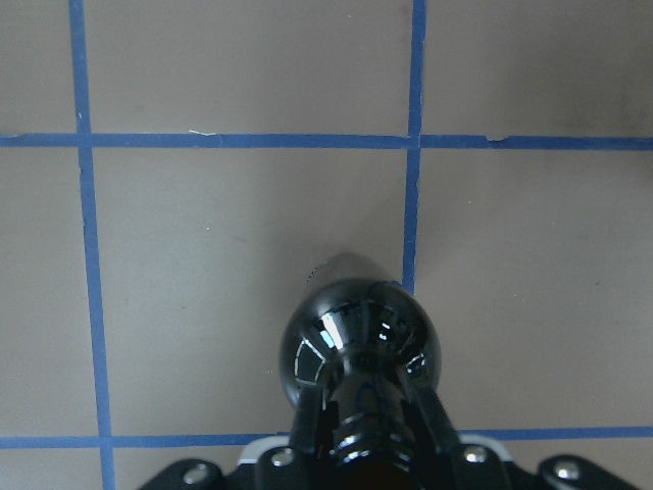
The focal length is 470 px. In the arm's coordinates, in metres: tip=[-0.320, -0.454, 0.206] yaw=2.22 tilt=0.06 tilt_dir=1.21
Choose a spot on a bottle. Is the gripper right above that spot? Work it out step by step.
Bottle: at (360, 331)
Going straight down, the gripper lands at: (336, 279)
Error right in the picture ~ 0.002 m
Error up in the picture ~ 0.017 m, ignoring height (the point only appears below the landing spot because of the viewpoint)
Picture right, in the arm's axes = (cos(yaw), sin(yaw)) = (cos(2.22), sin(2.22)) = (-0.605, 0.797)
Picture up, in the arm's axes = (-sin(yaw), cos(yaw)) = (-0.797, -0.605)
Move = error right * picture right + error up * picture up = 0.002 * (-0.605, 0.797) + 0.017 * (-0.797, -0.605) = (-0.015, -0.009) m
New position = tip + move = (-0.320, -0.454) + (-0.015, -0.009) = (-0.335, -0.463) m
Distance to move = sqrt((-0.015)**2 + (-0.009)**2) = 0.017 m
Lined up (within 0.02 m)? 0.017 < 0.02, so yes
